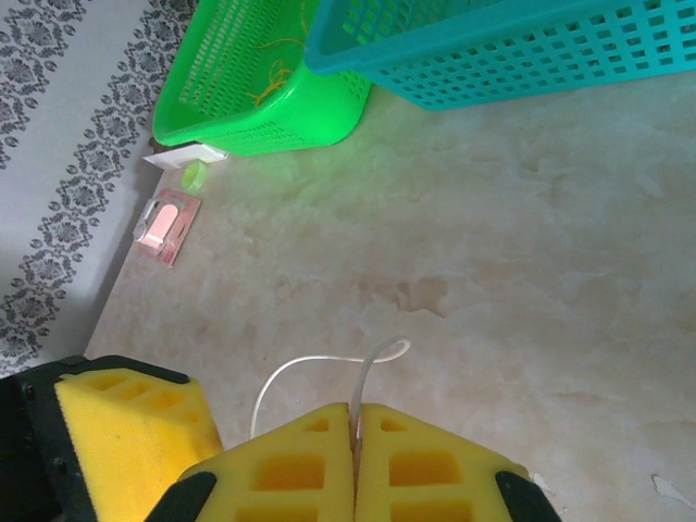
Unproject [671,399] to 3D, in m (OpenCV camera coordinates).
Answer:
(0.147, 0.061, 0.192)

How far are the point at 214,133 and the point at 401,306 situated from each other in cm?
22.3

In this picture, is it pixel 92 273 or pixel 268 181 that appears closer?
pixel 268 181

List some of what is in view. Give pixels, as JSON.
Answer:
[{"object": "single white wire", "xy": [381, 350]}]

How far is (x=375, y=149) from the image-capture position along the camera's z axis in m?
0.374

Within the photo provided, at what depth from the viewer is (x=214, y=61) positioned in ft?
1.660

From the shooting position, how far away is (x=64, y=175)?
0.623m

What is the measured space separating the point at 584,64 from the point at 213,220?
40.4cm

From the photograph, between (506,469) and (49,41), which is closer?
(506,469)

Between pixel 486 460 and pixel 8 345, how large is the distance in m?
0.741

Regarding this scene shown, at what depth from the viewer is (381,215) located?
342 millimetres

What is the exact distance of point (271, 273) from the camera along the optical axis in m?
0.405

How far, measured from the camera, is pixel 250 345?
1.273 ft

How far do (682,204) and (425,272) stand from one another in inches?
5.79

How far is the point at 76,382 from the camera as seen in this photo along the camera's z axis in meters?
0.131

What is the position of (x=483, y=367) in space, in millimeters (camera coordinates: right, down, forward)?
(79, 60, 251)

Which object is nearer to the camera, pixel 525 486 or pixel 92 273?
pixel 525 486

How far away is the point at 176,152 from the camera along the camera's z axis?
1.844ft
